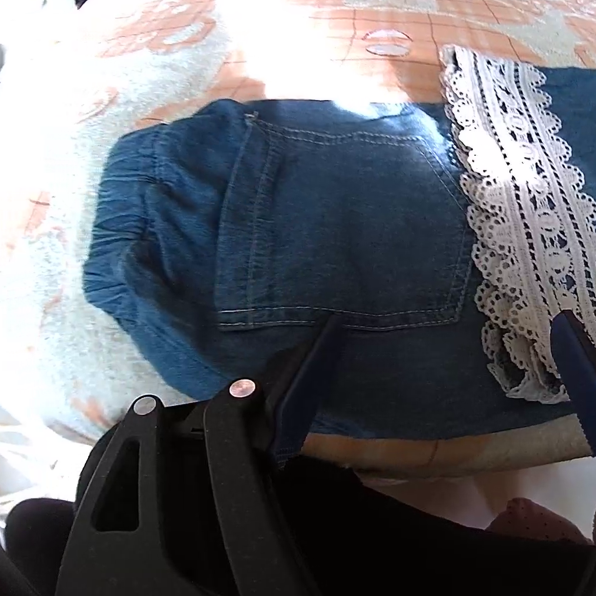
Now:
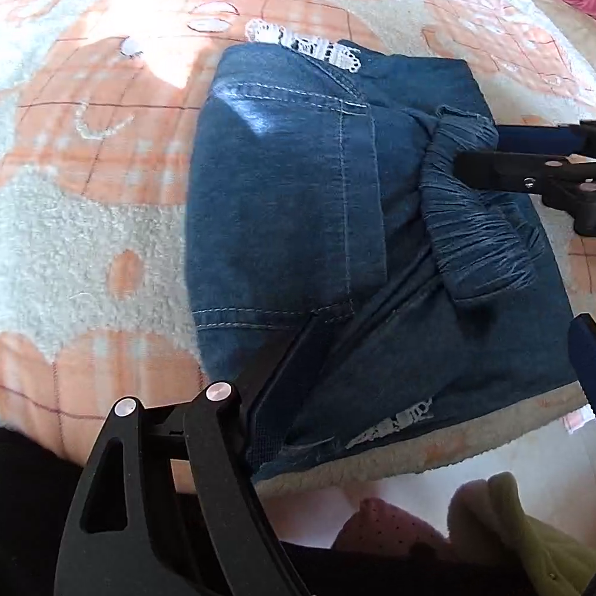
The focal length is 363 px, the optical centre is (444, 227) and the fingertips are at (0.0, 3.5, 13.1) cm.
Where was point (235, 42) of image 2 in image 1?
[422, 64]
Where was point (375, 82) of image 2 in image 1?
[561, 91]
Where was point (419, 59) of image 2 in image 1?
[589, 70]
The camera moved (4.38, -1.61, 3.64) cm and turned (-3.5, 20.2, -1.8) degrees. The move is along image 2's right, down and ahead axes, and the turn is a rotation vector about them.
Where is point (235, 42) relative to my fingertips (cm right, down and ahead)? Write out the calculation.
Same point in image 1: (422, 64)
Lens distortion: too large to triangulate
Depth by eye: about 20.2 cm
Right of the camera: about -14.9 cm
Down from the camera: about -13.2 cm
Offset = (right, down, depth) - fingertips = (-14.9, -13.2, 20.2) - (0.0, 3.5, 13.1) = (-14.9, -16.7, 7.1) cm
Would the fingertips close on that exact spot? no
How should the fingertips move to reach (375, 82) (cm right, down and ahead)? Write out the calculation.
Same point in image 1: (561, 91)
Lens distortion: too large to triangulate
Depth by eye: about 19.0 cm
Right of the camera: about -3.9 cm
Down from the camera: about -8.1 cm
Offset = (right, down, depth) - fingertips = (-3.9, -8.1, 19.0) - (0.0, 3.5, 13.1) = (-3.9, -11.6, 5.9) cm
Would the fingertips close on that exact spot? no
